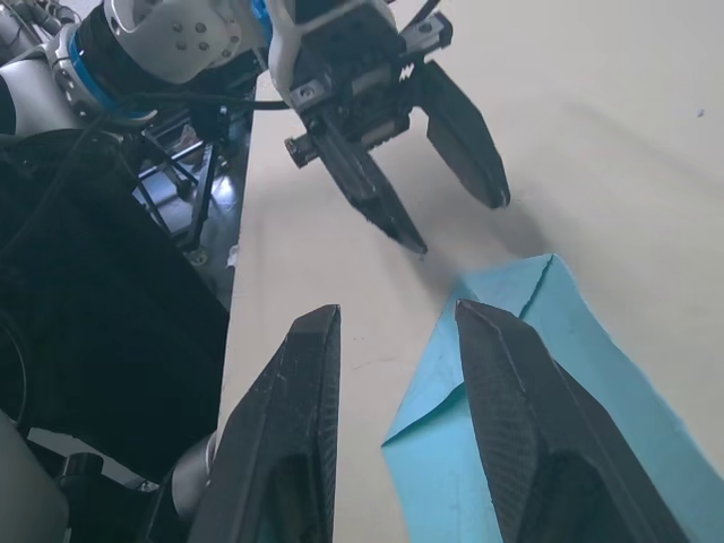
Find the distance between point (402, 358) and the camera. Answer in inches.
8.0 inches
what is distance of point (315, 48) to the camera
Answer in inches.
7.1 inches
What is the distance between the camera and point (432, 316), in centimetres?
21.3 centimetres
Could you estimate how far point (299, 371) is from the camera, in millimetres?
69 millimetres
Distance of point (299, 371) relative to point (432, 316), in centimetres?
15.0 centimetres
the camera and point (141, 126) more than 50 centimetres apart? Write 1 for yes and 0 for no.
0
